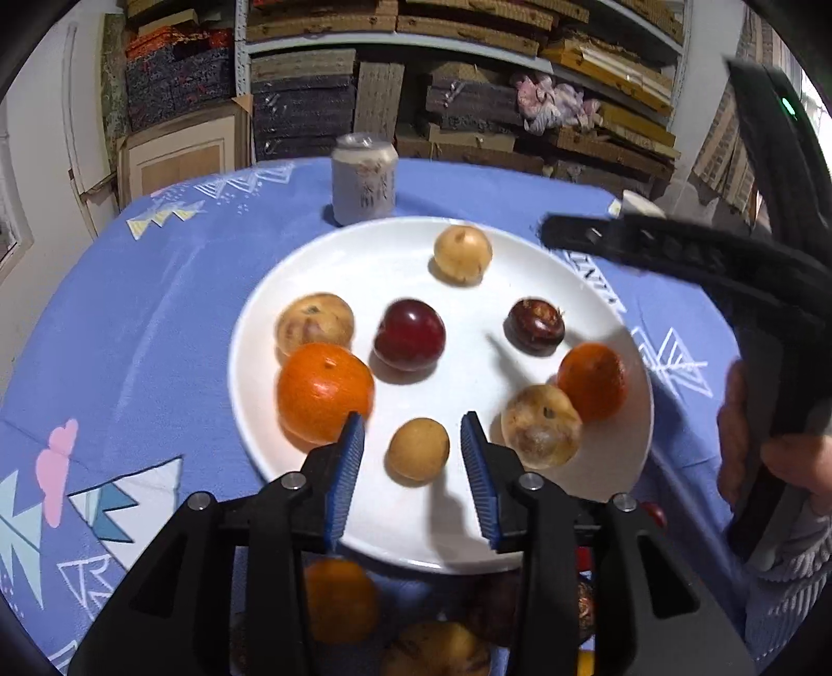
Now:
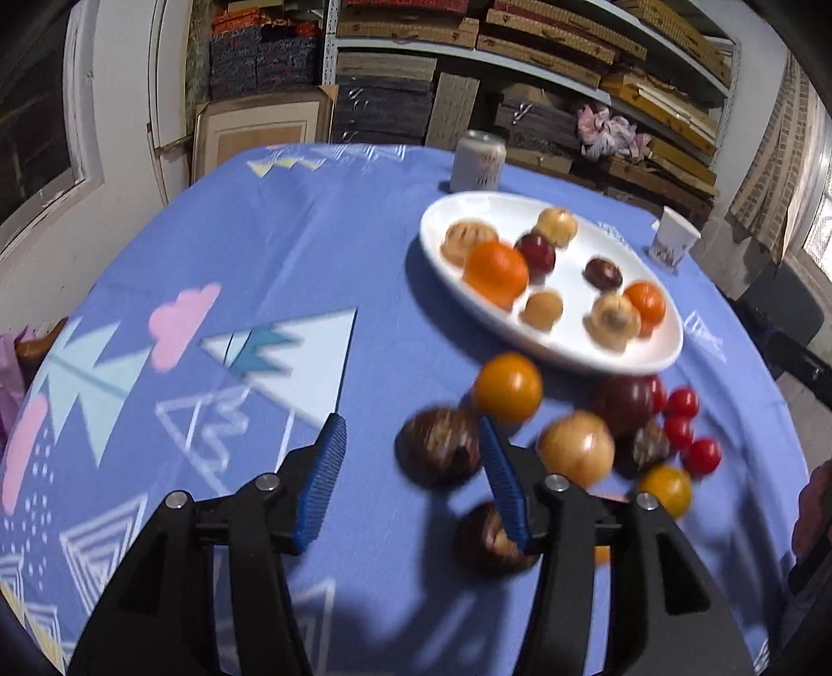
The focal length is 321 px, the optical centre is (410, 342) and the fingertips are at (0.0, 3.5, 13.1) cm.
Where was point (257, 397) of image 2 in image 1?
[114, 564]
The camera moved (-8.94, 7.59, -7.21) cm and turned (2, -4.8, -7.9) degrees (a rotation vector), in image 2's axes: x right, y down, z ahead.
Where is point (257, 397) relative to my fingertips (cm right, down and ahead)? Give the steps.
In image 1: (114, 564)
Lens distortion: too large to triangulate
Depth: about 16.5 cm
Right of the camera: about -8.7 cm
Down from the camera: about 3.1 cm
Offset = (right, down, depth) - fingertips = (-8.7, 3.1, 16.5) - (0.0, 3.5, 13.1) = (-8.7, -0.4, 3.4) cm
Between the fingers? no
